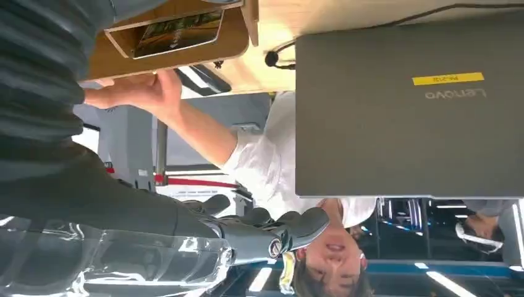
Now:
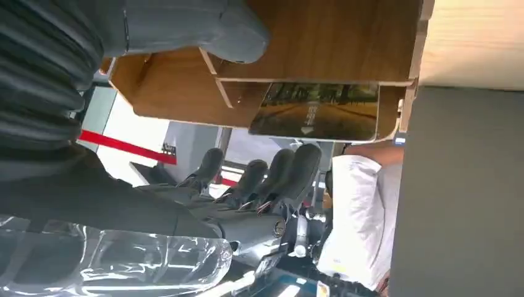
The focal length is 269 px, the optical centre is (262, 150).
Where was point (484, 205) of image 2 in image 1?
[354, 110]
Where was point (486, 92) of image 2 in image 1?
[348, 31]
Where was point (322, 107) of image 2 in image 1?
[184, 31]
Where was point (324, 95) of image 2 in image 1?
[186, 24]
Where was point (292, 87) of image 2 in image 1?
[164, 24]
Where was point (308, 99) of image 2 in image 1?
[175, 28]
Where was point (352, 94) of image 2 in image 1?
[205, 19]
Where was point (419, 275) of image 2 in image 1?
[316, 169]
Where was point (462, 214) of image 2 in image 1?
[340, 120]
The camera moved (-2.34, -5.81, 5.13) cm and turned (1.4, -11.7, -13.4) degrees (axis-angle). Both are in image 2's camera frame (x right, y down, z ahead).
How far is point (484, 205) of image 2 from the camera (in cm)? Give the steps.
In image 1: (354, 110)
Lens distortion: small
Corrected for the turn = (354, 110) rotated by (-1.4, 11.7, 13.4) degrees = (427, 144)
Parallax in y = 144 - 205 = -61 px
Pixels from centre = 144 - 150 = -6 px
Depth = (focal length * move down - pixels from centre * move ahead) / parallax = (269 * (-5.81) - (-6) * 5.13) / (-61) = (-1562.89 - (-30.78)) / (-61) = -1532.11 / (-61) = 25.1 cm
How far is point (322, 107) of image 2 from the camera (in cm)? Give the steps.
In image 1: (184, 31)
Lens distortion: small
Corrected for the turn = (184, 31) rotated by (-1.4, 11.7, 13.4) degrees = (268, 34)
Parallax in y = 34 - 107 = -73 px
Pixels from centre = 34 - 150 = -116 px
Depth = (focal length * move down - pixels from centre * move ahead) / parallax = (269 * (-5.81) - (-116) * 5.13) / (-73) = (-1562.89 - (-595.08)) / (-73) = -967.81 / (-73) = 13.3 cm
